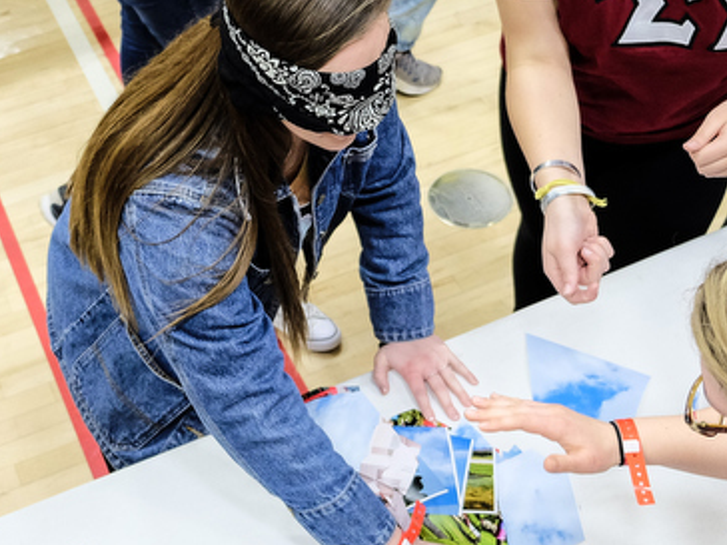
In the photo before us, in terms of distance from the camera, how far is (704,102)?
1726 millimetres

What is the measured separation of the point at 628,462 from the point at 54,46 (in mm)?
2915

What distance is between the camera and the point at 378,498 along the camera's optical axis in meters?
1.29

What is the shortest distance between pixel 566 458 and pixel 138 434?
2.25 feet

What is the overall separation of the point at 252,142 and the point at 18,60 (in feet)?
8.62

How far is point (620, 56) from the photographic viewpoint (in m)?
1.62

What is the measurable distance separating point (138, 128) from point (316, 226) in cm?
40

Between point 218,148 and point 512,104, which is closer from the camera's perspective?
point 218,148

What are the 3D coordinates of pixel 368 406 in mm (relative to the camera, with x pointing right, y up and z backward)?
(6, -215, -1491)

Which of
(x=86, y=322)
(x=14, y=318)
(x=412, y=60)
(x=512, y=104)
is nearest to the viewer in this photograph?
(x=86, y=322)

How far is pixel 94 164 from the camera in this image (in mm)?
1206

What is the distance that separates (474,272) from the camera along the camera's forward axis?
2918mm

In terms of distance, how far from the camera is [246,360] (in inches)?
47.8

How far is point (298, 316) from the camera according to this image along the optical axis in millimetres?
1409

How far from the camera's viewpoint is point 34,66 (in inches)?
136

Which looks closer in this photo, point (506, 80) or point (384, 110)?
point (384, 110)

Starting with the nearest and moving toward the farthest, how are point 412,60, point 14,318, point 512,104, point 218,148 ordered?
point 218,148, point 512,104, point 14,318, point 412,60

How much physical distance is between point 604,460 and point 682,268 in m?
0.49

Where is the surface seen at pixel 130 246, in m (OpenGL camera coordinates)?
(-0.30, 0.03, -1.19)

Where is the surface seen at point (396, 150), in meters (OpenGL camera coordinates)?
(0.05, 0.20, -1.59)

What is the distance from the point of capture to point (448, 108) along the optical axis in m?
3.41

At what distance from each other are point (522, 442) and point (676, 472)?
0.74 ft

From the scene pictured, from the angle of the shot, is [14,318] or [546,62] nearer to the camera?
[546,62]
